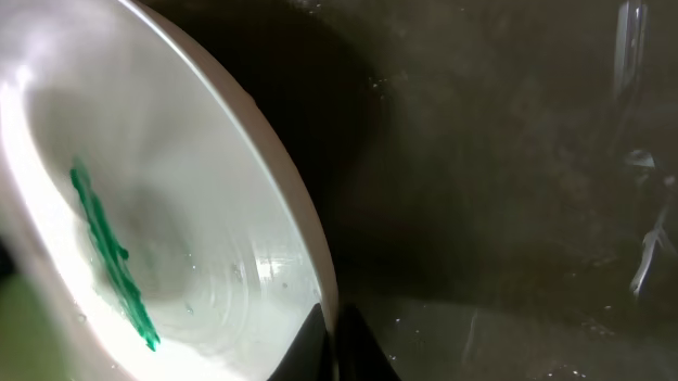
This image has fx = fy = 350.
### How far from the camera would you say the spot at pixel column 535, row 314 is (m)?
0.088 m

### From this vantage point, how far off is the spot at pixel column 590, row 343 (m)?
0.084 m

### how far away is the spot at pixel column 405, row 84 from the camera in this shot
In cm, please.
8.5 cm

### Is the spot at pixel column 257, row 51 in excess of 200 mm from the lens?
nope

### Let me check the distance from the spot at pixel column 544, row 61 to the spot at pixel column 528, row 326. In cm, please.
6.4 cm

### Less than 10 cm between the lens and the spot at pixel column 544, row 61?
yep

